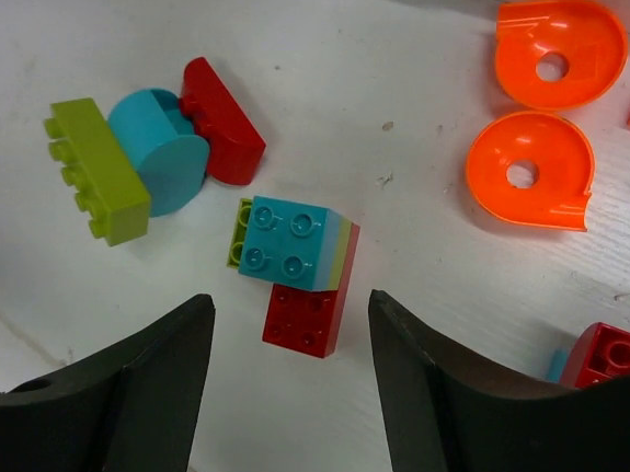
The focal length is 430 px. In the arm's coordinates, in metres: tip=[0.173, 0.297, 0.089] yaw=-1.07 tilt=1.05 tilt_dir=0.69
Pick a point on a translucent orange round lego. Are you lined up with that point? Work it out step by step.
Translucent orange round lego: pixel (577, 30)
Going straight down, the gripper lands at: (328, 303)
Gap right in the picture ≈ 0.108 m
Gap up in the picture ≈ 0.108 m
Picture right, in the arm's axes = (cos(yaw), sin(yaw)) = (cos(-1.07), sin(-1.07)) = (0.480, -0.877)
Picture up, in the arm's axes = (-sin(yaw), cos(yaw)) = (0.877, 0.480)
Move = gap right × picture right + gap up × picture up = 0.108 × (0.480, -0.877) + 0.108 × (0.877, 0.480) = (0.147, -0.043) m
Target = tip + move = (0.173, 0.297) + (0.147, -0.043) = (0.320, 0.254) m
Distance to move = √(0.147² + (-0.043)²) = 0.153 m
Lined up (within 0.02 m)? 0.153 ≥ 0.02, so no
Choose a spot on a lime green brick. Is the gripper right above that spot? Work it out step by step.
Lime green brick: pixel (112, 193)
Going straight down, the gripper lands at: (328, 303)
Gap right in the picture ≈ -0.082 m
Gap up in the picture ≈ 0.048 m
Picture right, in the arm's axes = (cos(yaw), sin(yaw)) = (cos(-1.07), sin(-1.07)) = (0.480, -0.877)
Picture up, in the arm's axes = (-sin(yaw), cos(yaw)) = (0.877, 0.480)
Move = gap right × picture right + gap up × picture up = -0.082 × (0.480, -0.877) + 0.048 × (0.877, 0.480) = (0.003, 0.095) m
Target = tip + move = (0.173, 0.297) + (0.003, 0.095) = (0.176, 0.392) m
Distance to move = √(0.003² + 0.095²) = 0.095 m
Lined up (within 0.02 m)? 0.095 ≥ 0.02, so no
